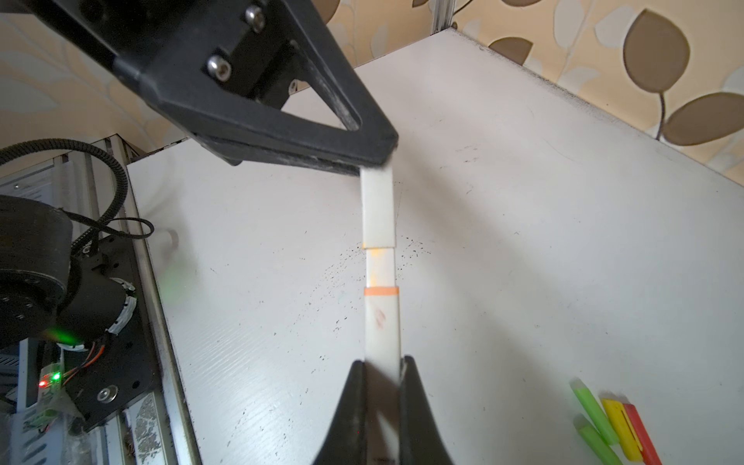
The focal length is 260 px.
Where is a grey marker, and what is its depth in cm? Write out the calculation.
Position in the image: (383, 326)
Edges: (365, 316), (399, 315)
Apparent size = sqrt((399 - 365)**2 + (316 - 315)**2) = 34 px
Physical size ~ 1.2 cm
Depth = focal length * physical size / apparent size = 260 * 1.2 / 34 = 9.2 cm
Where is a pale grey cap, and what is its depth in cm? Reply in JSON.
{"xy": [378, 207], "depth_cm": 10.2}
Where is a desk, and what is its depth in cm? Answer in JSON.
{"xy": [523, 202], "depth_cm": 36.0}
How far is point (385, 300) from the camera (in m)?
0.09
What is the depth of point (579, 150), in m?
0.41
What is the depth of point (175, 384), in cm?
25.3
